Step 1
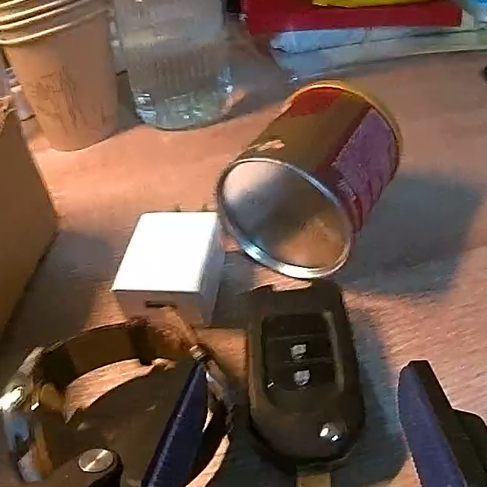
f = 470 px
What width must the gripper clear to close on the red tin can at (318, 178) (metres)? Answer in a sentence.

The estimated width of the red tin can at (318, 178) is 0.048 m.

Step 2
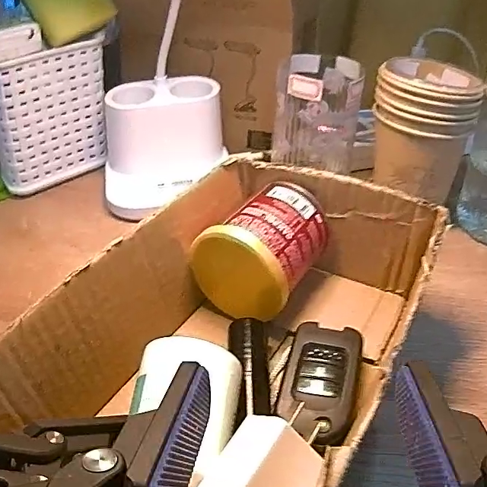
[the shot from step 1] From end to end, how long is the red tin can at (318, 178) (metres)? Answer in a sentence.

At full length, the red tin can at (318, 178) measures close to 0.079 m.

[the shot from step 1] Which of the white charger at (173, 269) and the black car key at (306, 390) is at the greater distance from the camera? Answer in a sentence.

From the camera's viewpoint, the farther of the white charger at (173, 269) and the black car key at (306, 390) is the white charger.

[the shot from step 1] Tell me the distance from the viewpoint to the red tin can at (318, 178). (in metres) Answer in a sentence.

The red tin can at (318, 178) sits 0.147 m from the camera.

